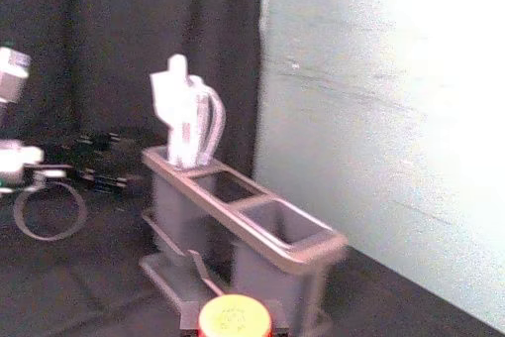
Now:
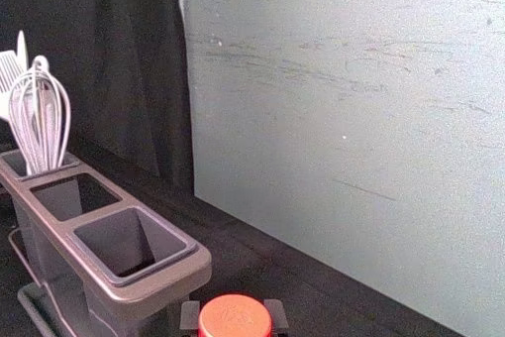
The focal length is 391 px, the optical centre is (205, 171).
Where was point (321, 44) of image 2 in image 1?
[394, 76]
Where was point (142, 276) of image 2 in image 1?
[302, 245]
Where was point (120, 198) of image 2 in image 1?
[260, 192]
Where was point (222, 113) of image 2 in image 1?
[289, 129]
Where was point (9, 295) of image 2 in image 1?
[132, 263]
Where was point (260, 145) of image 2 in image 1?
[323, 161]
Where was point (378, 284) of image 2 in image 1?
hidden
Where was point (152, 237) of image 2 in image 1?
[290, 222]
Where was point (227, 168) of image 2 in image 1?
[287, 179]
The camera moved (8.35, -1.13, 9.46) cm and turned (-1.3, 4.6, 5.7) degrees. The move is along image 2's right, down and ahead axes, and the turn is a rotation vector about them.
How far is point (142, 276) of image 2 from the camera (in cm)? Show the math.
Same point in image 1: (302, 245)
Lens distortion: small
Without the rotation = (302, 245) rotated by (1.3, -4.6, -5.7) degrees = (275, 226)
Disparity in x = 275 - 142 = 133 px
Pixels from centre = 275 - 205 = 70 px
Depth = (focal length × move right - pixels from centre × move ahead) / disparity = (391 × 8.35 - 70 × 9.46) / 133 = (3264.85 - 662.2) / 133 = 2602.65 / 133 = 19.6 cm
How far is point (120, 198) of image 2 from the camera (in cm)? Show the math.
Same point in image 1: (260, 192)
Lens distortion: small
Without the rotation = (260, 192) rotated by (1.3, -4.6, -5.7) degrees = (230, 179)
Disparity in x = 230 - 120 = 110 px
Pixels from centre = 230 - 205 = 25 px
Depth = (focal length × move right - pixels from centre × move ahead) / disparity = (391 × 8.35 - 25 × 9.46) / 110 = (3264.85 - 236.5) / 110 = 3028.35 / 110 = 27.5 cm
